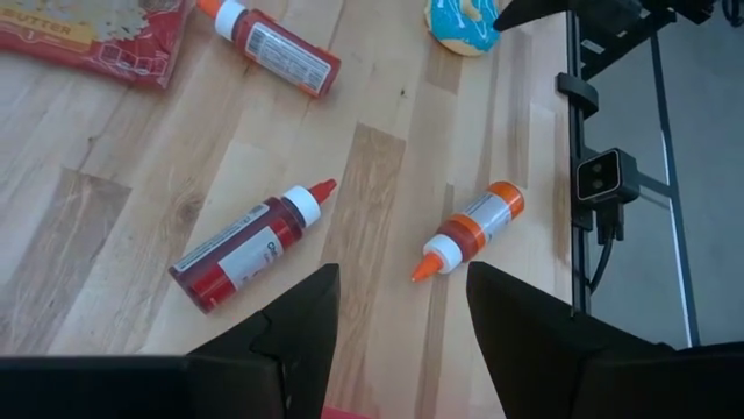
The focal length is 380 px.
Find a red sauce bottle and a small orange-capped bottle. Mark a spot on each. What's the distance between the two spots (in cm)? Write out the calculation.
Red sauce bottle: pixel (295, 59), depth ~ 28.5 cm
Small orange-capped bottle: pixel (469, 231), depth ~ 28.6 cm
Difference across the image ~ 18.5 cm
Depth difference = 28.6 - 28.5 = 0.1 cm
Total distance = sqrt(difference across the image**2 + depth difference**2) = sqrt(18.5**2 + 0.1**2) = 18.5 cm
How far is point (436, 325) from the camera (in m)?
0.288
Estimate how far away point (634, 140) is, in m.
1.970
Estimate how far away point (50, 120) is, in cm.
23.9
